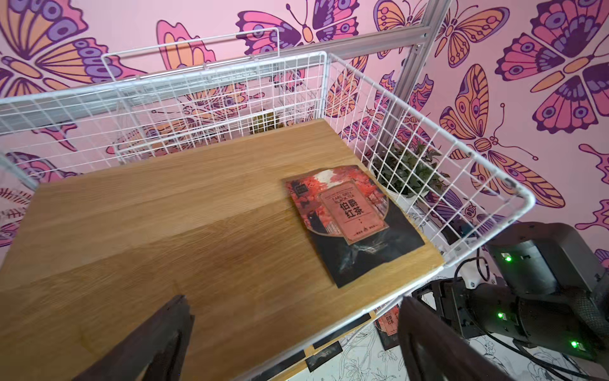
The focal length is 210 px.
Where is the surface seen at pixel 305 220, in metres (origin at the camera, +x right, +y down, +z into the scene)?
(0.009, 0.026, 0.171)

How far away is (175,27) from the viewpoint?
0.347 m

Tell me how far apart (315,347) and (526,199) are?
0.779 feet

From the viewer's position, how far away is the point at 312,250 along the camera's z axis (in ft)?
0.520

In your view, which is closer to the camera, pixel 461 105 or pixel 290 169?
pixel 290 169

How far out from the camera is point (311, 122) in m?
0.268

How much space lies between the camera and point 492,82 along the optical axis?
17.77 inches

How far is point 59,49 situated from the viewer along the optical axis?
305 mm

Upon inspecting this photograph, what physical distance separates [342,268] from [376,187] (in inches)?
3.25

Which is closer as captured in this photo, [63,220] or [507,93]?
[63,220]

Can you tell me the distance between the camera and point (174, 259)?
15.0cm

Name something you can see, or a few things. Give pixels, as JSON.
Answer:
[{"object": "white wire-grid shelf", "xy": [197, 85]}]

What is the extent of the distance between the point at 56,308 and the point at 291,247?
14.7cm

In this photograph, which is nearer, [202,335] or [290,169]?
[202,335]

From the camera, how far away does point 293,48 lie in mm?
438

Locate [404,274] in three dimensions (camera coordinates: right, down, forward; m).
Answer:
(0.077, 0.058, 0.149)

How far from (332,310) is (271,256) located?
0.052 metres

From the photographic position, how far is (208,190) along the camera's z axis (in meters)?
0.192
